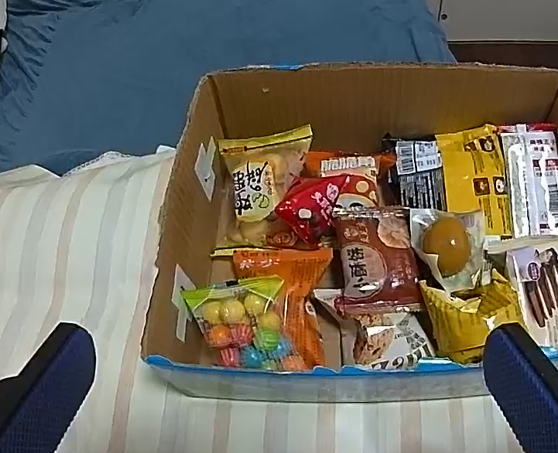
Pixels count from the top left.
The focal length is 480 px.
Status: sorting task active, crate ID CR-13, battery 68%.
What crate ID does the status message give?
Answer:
CR-13
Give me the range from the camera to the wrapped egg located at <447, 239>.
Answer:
About 34.2cm
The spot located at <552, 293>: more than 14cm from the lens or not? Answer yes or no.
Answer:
Yes
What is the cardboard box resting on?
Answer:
A striped cloth
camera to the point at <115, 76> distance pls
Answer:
About 111.4cm
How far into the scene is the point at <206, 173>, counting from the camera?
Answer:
About 40.1cm
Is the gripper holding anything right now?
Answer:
No, the gripper is open and isn't holding anything.
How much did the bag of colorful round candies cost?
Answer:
I can't tell the price from this photo.
